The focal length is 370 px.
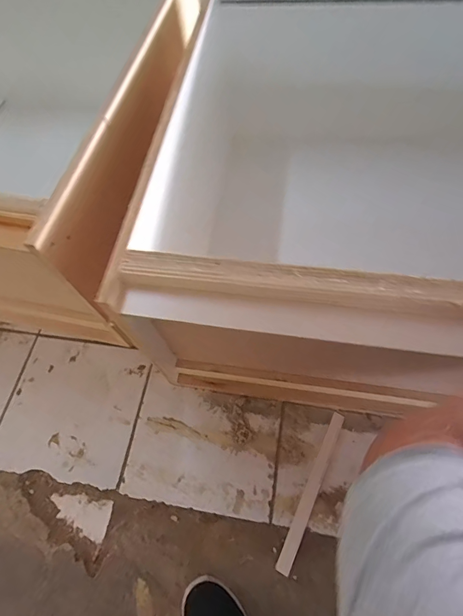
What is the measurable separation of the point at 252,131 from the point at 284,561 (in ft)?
3.70

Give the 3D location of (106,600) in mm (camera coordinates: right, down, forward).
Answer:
(-222, 520, 656)

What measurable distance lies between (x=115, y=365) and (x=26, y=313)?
0.854 ft

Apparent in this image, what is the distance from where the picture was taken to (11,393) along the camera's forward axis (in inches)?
33.04

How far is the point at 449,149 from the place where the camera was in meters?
1.04

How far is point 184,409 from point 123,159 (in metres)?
0.50

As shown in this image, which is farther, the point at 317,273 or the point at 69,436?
the point at 69,436

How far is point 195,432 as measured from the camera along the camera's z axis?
763mm

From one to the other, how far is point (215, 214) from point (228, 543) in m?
1.00

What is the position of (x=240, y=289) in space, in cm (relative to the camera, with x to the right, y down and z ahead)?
(1.1, -2.2, 45.2)

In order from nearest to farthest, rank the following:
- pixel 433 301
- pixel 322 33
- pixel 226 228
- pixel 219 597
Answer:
pixel 433 301 → pixel 219 597 → pixel 322 33 → pixel 226 228

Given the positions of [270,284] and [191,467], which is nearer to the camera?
[270,284]

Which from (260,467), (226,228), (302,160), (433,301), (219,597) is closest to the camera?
(433,301)

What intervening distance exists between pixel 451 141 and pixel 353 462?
3.042 ft

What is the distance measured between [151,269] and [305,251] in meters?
1.10

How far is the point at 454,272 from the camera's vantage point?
133.4 centimetres

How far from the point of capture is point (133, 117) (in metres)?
0.64

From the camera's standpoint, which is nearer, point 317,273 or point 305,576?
point 317,273

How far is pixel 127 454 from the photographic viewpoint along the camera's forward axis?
0.75m

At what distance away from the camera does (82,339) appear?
871 millimetres

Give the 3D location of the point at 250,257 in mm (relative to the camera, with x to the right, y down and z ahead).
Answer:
(72, -192, 1393)

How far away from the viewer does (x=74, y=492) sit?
0.73m

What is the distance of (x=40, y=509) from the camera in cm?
73.0
